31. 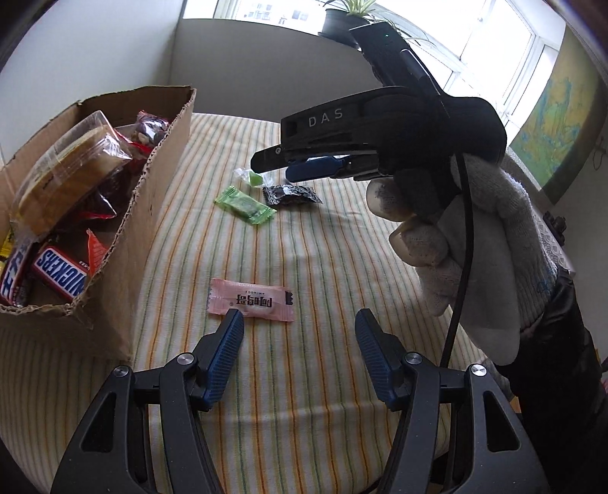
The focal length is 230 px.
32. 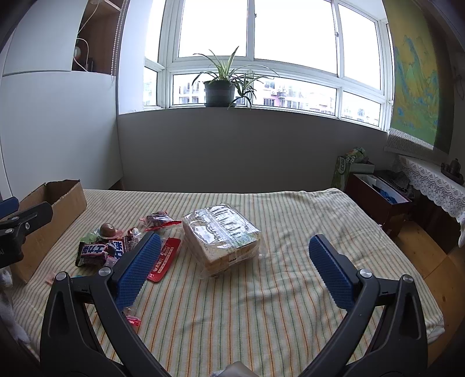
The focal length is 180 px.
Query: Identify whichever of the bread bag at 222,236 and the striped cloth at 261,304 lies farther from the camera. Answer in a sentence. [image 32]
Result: Comparing how far the bread bag at 222,236 and the striped cloth at 261,304 are from the camera, the farther is the bread bag.
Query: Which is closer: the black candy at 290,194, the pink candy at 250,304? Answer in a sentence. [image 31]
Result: Measured from the camera, the closer of the black candy at 290,194 and the pink candy at 250,304 is the pink candy.
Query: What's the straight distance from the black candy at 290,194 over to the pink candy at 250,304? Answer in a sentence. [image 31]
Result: Measured point to point, the black candy at 290,194 and the pink candy at 250,304 are 4.2 inches apart.
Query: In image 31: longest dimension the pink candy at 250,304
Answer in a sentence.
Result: In real life, the pink candy at 250,304 is about 2.0 inches long.
